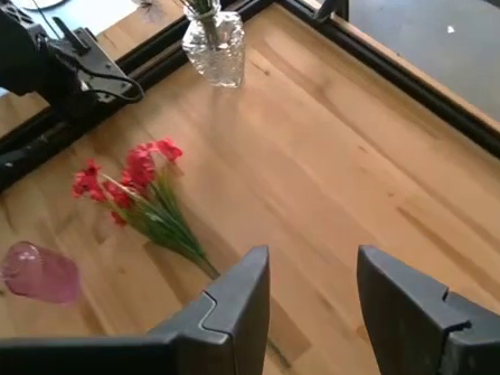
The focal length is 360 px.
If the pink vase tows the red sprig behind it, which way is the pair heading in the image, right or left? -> Left.
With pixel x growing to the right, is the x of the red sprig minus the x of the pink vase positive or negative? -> Positive.
